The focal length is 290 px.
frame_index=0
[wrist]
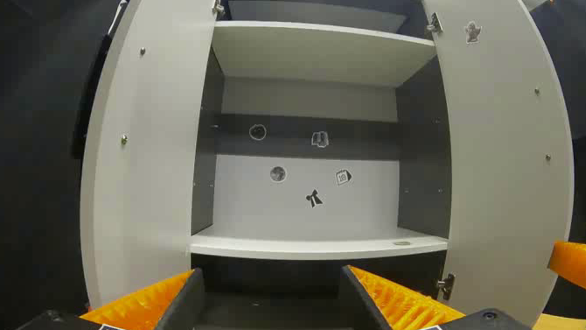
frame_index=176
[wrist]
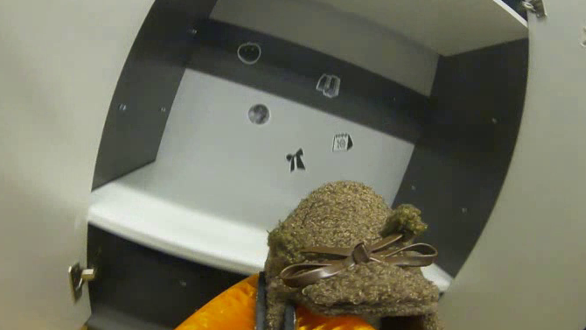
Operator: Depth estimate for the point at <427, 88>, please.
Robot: approximately 0.526 metres
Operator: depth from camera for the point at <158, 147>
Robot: approximately 0.490 metres
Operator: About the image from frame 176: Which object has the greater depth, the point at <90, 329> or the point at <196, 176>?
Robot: the point at <196, 176>
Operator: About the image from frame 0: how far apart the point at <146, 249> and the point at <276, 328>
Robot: approximately 0.364 metres
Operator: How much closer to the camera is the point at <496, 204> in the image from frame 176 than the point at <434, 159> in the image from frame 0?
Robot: 0.251 metres
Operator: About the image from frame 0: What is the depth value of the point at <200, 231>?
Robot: approximately 0.562 metres
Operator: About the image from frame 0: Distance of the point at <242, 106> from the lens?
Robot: approximately 0.712 metres
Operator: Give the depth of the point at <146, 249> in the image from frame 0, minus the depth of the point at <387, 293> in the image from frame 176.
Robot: 0.164 metres
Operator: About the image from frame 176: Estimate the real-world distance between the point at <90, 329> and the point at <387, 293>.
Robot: approximately 0.403 metres
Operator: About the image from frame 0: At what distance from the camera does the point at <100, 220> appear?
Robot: approximately 0.178 metres
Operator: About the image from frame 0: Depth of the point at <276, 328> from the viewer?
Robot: approximately 0.471 metres
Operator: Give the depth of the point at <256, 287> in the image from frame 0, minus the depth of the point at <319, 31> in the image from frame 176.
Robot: 0.191 metres
